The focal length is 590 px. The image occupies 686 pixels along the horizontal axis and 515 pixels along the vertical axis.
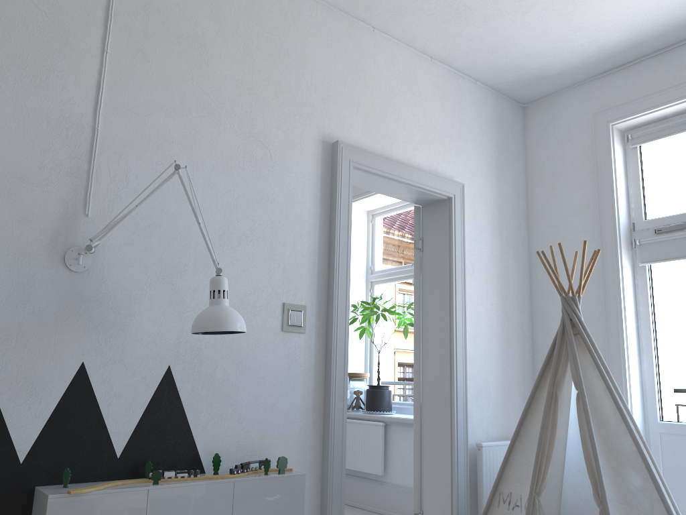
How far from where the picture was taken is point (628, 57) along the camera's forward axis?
11.6 ft

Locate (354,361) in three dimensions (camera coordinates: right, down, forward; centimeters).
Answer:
(10, 91, 545)

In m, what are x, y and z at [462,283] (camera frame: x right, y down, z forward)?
(0.68, 0.12, 3.39)

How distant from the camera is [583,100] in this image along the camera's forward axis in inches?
149

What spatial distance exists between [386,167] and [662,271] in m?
1.70

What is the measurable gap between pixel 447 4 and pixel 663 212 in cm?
171

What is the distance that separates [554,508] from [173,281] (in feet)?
7.53

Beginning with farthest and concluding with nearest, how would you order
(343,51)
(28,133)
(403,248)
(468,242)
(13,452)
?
(403,248) > (468,242) > (343,51) > (28,133) > (13,452)

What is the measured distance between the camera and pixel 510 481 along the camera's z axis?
2797mm

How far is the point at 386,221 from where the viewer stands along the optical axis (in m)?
5.67

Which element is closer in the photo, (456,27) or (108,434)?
(108,434)

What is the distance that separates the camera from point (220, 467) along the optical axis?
93.6 inches

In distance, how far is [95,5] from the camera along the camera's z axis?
7.60 ft

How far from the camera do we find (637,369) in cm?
336

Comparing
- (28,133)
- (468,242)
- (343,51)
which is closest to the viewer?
(28,133)

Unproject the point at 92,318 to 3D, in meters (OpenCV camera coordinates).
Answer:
(-0.91, 0.20, 2.15)

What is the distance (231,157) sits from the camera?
2.61 metres

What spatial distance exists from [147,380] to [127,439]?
218 millimetres

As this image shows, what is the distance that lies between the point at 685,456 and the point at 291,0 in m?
3.12

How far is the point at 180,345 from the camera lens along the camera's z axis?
2343 mm

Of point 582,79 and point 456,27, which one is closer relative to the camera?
point 456,27

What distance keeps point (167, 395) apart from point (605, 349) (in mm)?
2481
